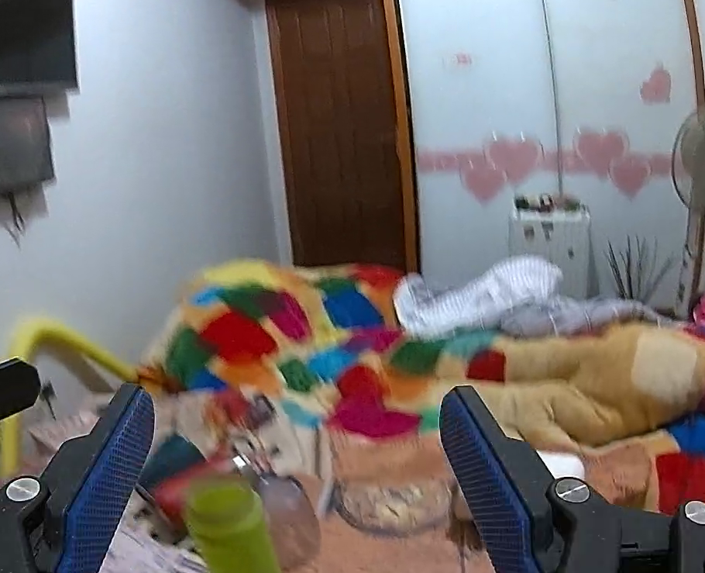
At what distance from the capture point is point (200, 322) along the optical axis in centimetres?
104.5

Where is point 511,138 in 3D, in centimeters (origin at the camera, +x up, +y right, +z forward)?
(68.6, 76.7, 210.6)

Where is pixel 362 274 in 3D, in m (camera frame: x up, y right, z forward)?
(0.034, 0.030, 1.388)

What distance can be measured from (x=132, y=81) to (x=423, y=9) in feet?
4.566

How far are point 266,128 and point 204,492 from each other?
2982 mm

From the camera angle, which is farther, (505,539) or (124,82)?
(124,82)

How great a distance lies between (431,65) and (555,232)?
97.2 cm

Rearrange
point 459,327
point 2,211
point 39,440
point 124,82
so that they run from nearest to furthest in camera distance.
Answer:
point 39,440 < point 459,327 < point 2,211 < point 124,82

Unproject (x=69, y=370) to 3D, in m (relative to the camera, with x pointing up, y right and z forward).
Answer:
(-0.314, -1.016, 1.501)

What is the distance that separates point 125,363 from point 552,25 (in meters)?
2.430

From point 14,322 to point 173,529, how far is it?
1161 mm

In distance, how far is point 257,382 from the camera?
91.4 cm

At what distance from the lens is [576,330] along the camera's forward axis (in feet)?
2.914

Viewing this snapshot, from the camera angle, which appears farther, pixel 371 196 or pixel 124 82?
pixel 371 196

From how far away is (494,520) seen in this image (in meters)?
0.085

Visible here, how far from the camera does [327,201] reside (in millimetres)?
3098

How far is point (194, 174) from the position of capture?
2.285m

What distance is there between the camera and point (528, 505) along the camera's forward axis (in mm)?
77

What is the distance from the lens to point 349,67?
2.766m

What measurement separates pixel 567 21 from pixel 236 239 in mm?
2146

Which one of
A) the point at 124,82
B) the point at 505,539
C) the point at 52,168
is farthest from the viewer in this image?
the point at 124,82

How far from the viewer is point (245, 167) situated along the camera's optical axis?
2813 mm

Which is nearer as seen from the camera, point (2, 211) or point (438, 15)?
point (2, 211)
